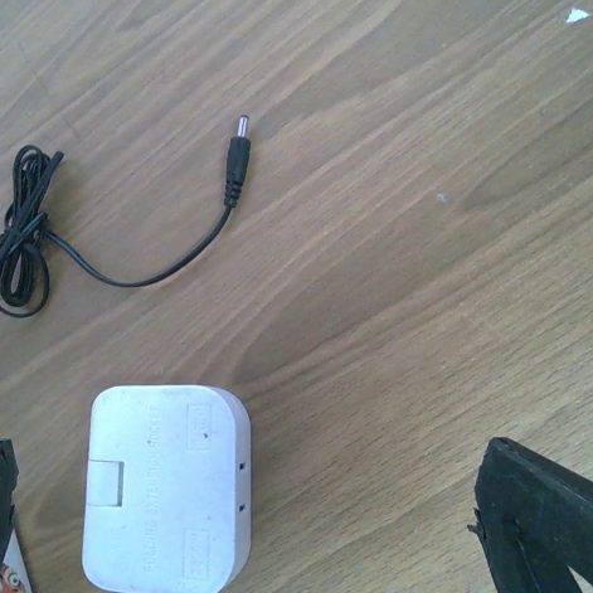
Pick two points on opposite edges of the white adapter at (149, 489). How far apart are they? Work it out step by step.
Actual size ≈ 5.4 cm
Endpoints: (87, 489), (249, 489)
Size in pixels = 249 - 87 = 162 px
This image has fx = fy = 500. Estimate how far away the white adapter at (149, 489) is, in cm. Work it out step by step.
Distance = focal length * actual size / size in pixels = 500 * 5.4 / 162 = 16.7 cm
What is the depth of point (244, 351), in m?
0.18
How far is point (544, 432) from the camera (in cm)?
14.2
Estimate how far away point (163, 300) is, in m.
0.19
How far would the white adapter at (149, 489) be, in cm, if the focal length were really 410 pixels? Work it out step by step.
Distance = focal length * actual size / size in pixels = 410 * 5.4 / 162 = 13.7 cm
